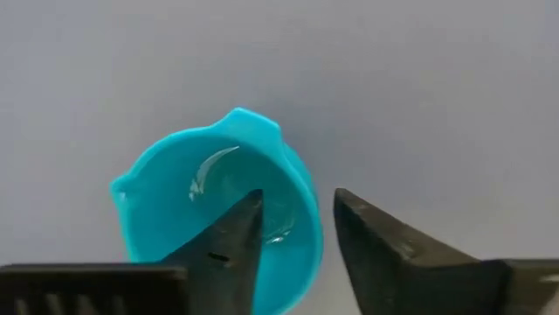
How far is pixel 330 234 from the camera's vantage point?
0.472 feet

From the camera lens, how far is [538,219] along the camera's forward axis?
0.422 feet

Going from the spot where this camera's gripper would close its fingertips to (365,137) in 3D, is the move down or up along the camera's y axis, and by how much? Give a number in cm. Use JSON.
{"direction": "up", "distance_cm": 2.8}

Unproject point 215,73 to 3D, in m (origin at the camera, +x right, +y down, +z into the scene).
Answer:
(-0.029, -0.040, 0.138)

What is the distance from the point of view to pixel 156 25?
138mm

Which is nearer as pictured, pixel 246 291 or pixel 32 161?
pixel 246 291

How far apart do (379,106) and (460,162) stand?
0.147 ft

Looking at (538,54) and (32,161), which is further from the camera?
(32,161)

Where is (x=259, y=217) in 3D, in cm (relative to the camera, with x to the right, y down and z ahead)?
(-0.5, 1.8, 8.9)

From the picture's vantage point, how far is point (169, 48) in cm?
14.0

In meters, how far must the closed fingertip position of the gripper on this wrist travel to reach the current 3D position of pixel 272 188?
0.02

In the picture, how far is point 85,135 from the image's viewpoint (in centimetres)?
15.8

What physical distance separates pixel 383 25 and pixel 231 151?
0.08m

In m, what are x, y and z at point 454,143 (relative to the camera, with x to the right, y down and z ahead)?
(0.080, -0.007, 0.126)

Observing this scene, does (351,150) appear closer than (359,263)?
No

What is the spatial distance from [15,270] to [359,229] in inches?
2.96

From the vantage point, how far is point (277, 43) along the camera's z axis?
130 millimetres

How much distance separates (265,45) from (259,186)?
6.4 cm

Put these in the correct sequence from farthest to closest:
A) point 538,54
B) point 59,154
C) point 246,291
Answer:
point 59,154 > point 538,54 > point 246,291

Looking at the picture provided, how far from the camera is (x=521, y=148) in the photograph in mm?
122

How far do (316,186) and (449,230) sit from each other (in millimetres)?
67

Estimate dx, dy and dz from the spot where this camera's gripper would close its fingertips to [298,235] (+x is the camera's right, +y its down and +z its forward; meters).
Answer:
(-0.001, 0.015, 0.013)

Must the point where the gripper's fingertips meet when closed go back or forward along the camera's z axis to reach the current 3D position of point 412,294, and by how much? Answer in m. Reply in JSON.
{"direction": "back", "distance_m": 0.050}

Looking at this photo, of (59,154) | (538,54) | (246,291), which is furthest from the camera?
(59,154)

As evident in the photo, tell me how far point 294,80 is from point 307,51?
0.045 feet

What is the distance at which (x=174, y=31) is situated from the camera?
0.450 feet

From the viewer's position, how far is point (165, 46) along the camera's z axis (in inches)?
5.50
